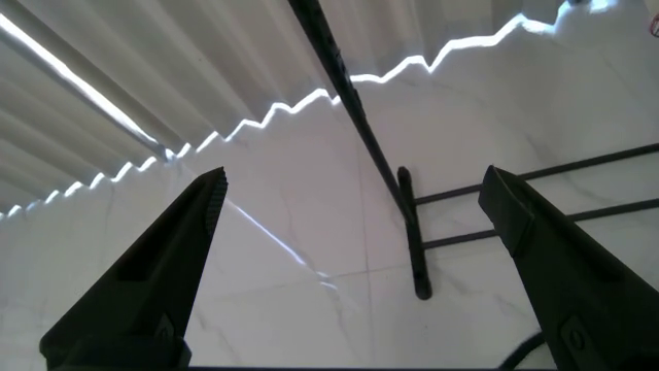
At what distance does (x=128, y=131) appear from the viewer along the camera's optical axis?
1.475m

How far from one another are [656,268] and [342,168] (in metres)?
0.816

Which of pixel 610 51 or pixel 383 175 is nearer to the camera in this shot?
pixel 383 175

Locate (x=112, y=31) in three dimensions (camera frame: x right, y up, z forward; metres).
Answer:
(-0.710, 0.521, 1.099)

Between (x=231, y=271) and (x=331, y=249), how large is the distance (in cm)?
35.9

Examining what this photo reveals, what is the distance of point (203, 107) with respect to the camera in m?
1.384

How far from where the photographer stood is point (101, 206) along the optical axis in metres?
1.603

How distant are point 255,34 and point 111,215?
106.1 cm

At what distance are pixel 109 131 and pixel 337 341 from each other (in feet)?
4.384

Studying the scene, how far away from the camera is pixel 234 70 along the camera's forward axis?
127.4 cm

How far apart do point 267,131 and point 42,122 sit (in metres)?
0.964

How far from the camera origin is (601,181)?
810 millimetres

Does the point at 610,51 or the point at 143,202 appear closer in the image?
the point at 610,51

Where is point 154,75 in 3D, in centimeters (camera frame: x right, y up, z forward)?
(-64.5, 42.3, 124.9)

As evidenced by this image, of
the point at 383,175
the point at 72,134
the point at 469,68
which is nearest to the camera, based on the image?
the point at 383,175

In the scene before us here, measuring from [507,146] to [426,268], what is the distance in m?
0.426

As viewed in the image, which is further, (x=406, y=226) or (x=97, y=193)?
(x=97, y=193)

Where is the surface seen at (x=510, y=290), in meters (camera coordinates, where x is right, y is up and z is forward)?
(0.427, -0.237, 0.774)

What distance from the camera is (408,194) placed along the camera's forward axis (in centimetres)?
98.6

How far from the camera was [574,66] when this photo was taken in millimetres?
996

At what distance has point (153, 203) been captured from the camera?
1.455 meters

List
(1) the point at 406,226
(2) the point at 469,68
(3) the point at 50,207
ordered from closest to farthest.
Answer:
(1) the point at 406,226, (2) the point at 469,68, (3) the point at 50,207

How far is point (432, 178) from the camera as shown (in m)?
1.001
